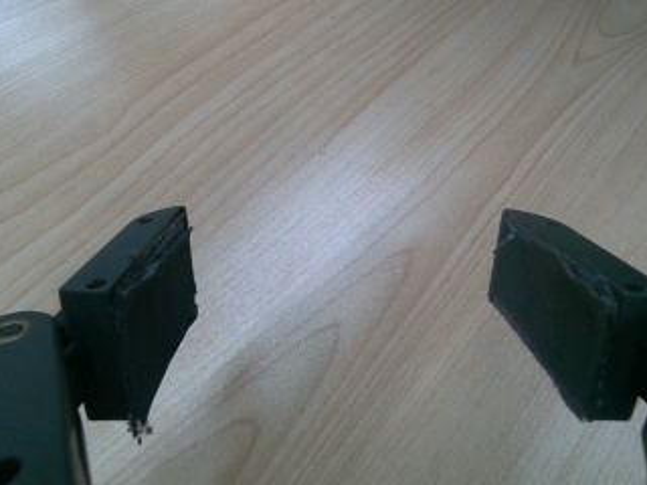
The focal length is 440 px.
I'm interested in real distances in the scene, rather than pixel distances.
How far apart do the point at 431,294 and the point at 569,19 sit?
0.583 ft

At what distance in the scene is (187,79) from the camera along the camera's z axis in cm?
19.2

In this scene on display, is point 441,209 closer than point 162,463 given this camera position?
No

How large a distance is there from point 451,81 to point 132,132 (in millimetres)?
143

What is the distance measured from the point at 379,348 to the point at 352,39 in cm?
14.8

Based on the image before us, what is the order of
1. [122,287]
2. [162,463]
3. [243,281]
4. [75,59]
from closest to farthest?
[122,287] → [162,463] → [243,281] → [75,59]

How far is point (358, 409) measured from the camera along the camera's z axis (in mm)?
137

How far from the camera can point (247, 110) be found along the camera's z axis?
0.614 ft

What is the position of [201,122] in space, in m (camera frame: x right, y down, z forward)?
(-0.051, -0.050, 0.182)

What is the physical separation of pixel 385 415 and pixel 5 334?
10.5 centimetres

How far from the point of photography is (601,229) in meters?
0.17

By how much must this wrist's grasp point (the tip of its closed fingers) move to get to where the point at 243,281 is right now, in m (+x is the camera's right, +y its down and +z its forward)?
(-0.031, 0.018, 0.045)

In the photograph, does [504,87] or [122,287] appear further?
[504,87]

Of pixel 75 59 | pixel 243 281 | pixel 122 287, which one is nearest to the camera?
pixel 122 287

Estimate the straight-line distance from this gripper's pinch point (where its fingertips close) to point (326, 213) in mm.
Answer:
60

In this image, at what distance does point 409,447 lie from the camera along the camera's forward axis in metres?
0.13

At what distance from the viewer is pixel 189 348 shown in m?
0.14

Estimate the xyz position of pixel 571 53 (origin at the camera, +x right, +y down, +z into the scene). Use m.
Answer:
(0.122, -0.093, 0.218)

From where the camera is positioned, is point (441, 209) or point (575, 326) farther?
point (441, 209)

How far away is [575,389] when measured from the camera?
3.17 inches

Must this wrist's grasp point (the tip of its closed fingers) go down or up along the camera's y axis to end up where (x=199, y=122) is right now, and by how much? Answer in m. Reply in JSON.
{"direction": "up", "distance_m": 0.046}

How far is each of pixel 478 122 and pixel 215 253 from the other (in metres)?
0.13

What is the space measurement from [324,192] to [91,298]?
11.1cm

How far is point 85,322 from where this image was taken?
0.07 meters

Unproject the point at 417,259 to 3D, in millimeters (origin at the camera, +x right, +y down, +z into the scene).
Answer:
(34, 6, 161)

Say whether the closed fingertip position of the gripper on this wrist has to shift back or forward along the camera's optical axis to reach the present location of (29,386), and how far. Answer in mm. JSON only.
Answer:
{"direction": "back", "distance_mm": 50}

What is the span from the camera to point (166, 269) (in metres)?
0.09
